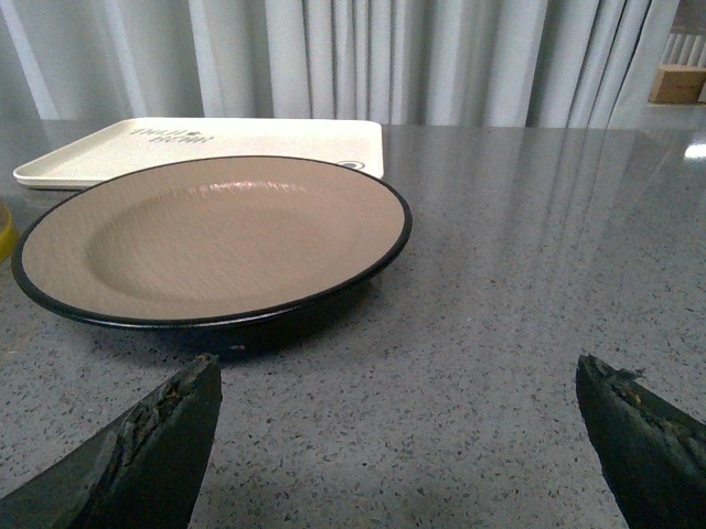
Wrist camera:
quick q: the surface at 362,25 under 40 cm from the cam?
nope
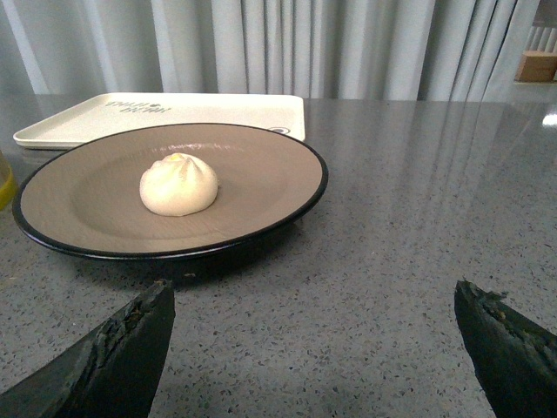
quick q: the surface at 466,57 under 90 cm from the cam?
yep
